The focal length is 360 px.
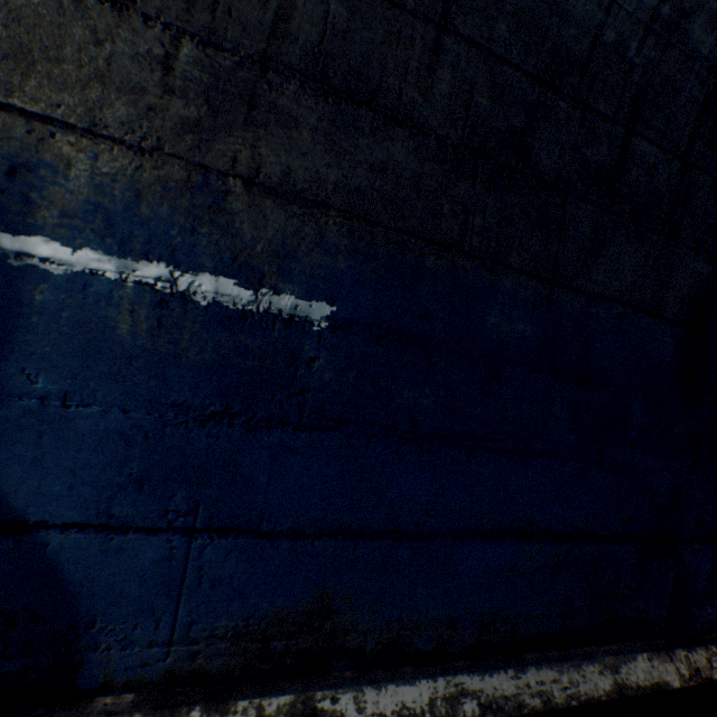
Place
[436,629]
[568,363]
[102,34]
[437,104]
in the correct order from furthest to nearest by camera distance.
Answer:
[568,363]
[436,629]
[437,104]
[102,34]

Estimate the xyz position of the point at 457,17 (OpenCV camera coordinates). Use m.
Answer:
(0.32, -1.10, 1.16)

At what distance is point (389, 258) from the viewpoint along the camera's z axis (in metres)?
1.15

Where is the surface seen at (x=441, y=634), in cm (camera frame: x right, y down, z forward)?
(30, 98, 127)

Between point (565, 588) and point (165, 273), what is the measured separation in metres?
1.84

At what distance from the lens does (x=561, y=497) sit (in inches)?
55.8

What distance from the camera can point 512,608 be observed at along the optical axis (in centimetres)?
136

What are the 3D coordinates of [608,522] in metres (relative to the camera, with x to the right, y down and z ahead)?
(1.05, 0.69, 1.50)

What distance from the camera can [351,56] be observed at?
1.08m

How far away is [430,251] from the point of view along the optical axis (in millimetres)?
1194

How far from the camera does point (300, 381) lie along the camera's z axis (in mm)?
1076

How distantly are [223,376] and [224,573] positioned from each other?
565 mm

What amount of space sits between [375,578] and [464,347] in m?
0.83

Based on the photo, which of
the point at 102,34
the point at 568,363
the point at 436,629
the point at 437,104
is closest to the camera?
the point at 102,34

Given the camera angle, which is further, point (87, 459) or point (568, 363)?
point (568, 363)

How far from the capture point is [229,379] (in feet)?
3.32

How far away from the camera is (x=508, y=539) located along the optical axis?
134cm

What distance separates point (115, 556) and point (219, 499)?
28cm

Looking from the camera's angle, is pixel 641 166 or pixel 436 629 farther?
pixel 641 166

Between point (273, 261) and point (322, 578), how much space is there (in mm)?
982

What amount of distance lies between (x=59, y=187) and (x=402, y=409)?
1097mm

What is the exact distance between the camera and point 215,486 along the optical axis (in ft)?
3.32

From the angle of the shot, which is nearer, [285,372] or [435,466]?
[285,372]
